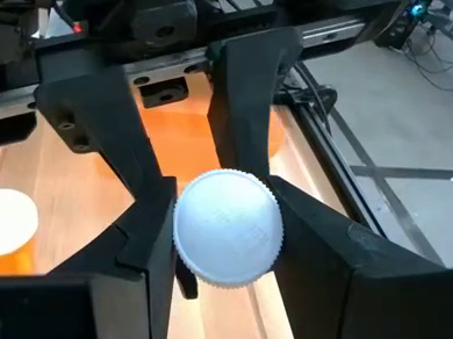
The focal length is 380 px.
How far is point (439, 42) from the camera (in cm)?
318.0
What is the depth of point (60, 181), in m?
0.340
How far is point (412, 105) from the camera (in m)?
2.468
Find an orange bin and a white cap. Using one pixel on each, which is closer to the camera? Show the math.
Orange bin: pixel (175, 122), depth ≈ 34.3 cm
White cap: pixel (227, 211), depth ≈ 8.3 cm
Depths: 8.3 < 34.3
Answer: white cap
